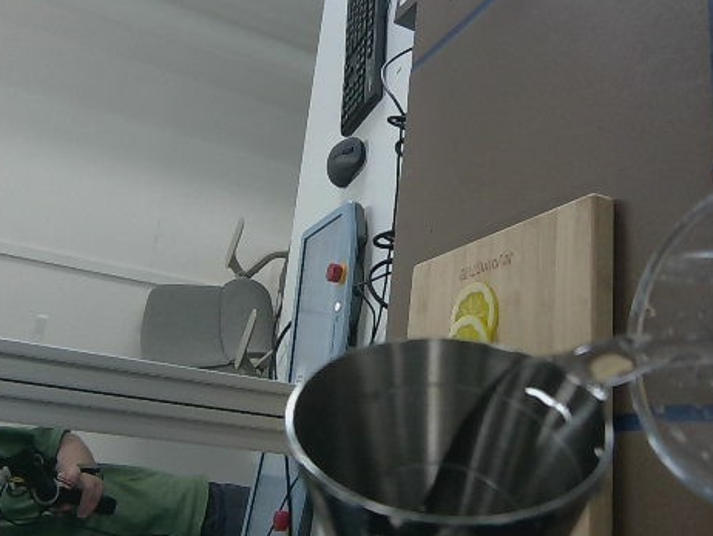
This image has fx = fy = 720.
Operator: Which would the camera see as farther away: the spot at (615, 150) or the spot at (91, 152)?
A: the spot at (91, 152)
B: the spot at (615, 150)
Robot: A
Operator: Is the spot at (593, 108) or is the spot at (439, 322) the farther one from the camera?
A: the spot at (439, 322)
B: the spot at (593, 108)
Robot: A
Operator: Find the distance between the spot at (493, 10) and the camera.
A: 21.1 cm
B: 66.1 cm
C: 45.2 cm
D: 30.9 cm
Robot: B
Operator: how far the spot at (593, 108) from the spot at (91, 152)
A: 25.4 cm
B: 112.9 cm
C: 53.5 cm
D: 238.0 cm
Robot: D
